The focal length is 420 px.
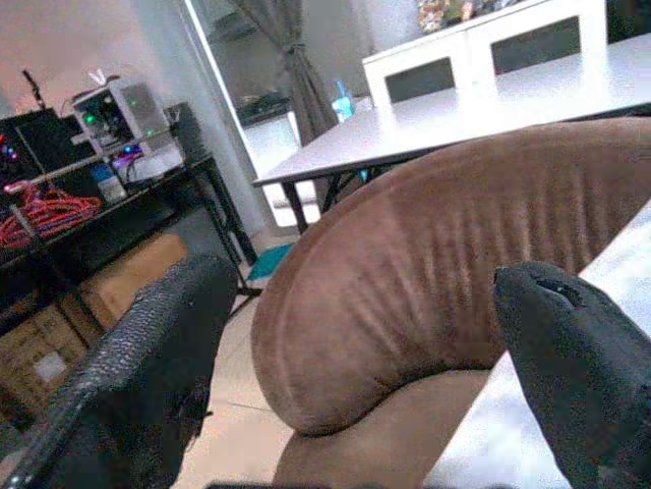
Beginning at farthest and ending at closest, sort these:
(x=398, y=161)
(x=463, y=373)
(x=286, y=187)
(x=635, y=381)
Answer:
(x=286, y=187) > (x=398, y=161) > (x=463, y=373) > (x=635, y=381)

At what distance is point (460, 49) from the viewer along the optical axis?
1.278 metres

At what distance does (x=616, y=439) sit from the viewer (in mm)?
63

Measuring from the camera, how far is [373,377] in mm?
717

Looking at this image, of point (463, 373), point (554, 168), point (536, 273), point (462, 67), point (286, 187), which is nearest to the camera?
point (536, 273)

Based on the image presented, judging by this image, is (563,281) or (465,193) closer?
(563,281)

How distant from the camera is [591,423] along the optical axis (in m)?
0.066

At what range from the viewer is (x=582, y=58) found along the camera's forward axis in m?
1.091

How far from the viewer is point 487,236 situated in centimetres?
66.5

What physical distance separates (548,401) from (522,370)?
1.1 centimetres

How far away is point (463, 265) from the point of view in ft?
2.248

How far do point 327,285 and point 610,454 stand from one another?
0.635 metres

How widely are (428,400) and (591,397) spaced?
27.03 inches

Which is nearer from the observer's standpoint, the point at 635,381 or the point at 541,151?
the point at 635,381

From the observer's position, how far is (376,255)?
0.719 metres

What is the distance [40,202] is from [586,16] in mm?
1740

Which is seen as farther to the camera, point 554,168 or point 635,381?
point 554,168

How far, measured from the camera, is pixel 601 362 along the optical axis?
2.54 inches

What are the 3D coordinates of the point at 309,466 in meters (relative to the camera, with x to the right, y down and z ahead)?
(-0.030, 0.355, 0.661)

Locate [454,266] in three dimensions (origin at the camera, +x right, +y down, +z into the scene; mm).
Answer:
(210, 36, 692)

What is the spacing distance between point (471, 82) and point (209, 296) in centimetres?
142.3

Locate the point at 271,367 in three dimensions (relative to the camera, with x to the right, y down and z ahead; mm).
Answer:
(-94, 199, 670)
